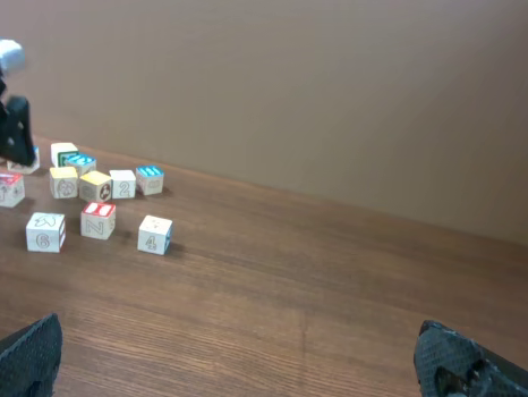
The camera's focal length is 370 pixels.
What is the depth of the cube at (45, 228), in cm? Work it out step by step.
Real span ≈ 3.8 cm
Edge pixels: (44, 250), (46, 213)
Apparent span = √((46 − 44)² + (250 − 213)²) = 37 px
Depth = focal length × real span ÷ apparent span = 370 × 3.8 ÷ 37 = 38.0 cm
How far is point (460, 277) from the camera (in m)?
0.496
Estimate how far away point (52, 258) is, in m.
0.367
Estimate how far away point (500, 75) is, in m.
0.528
